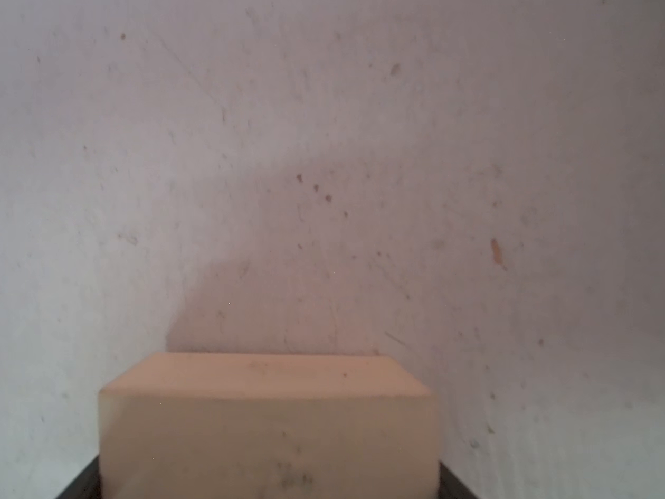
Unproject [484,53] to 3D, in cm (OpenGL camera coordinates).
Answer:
(4.5, 5.6, -12.5)

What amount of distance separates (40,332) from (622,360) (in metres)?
0.190

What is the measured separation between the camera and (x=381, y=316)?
0.119 meters

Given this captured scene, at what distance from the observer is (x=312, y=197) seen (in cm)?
11.9

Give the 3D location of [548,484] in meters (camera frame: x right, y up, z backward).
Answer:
(0.064, -0.068, -0.120)

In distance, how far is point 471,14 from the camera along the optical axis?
0.412 ft

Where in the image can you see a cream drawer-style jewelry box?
[268,449]

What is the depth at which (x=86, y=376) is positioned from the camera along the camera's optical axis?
4.35 inches

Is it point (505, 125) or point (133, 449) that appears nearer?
point (133, 449)

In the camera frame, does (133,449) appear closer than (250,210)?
Yes

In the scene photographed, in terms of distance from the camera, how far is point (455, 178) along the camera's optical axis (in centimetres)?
12.2

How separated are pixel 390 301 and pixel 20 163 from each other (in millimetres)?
139

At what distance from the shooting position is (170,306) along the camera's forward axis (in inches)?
4.50

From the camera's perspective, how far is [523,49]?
0.126 m

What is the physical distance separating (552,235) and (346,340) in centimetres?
6.9

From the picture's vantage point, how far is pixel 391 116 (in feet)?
0.401
